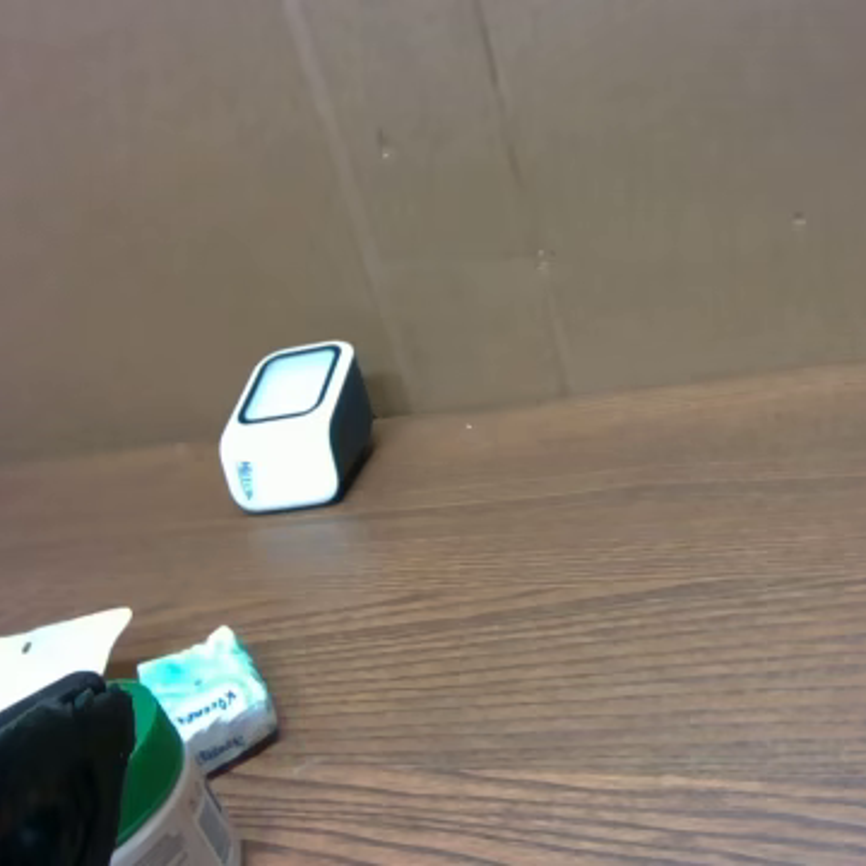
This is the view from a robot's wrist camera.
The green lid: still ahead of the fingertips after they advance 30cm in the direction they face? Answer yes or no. no
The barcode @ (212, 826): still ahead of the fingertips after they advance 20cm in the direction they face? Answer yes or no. no
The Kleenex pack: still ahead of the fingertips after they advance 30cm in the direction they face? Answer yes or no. no
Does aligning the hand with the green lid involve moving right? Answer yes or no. no
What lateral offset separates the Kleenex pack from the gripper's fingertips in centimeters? left: 15.9cm
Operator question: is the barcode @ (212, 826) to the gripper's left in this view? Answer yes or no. yes
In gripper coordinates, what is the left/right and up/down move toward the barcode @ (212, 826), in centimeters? left: 11.9cm and down: 18.3cm
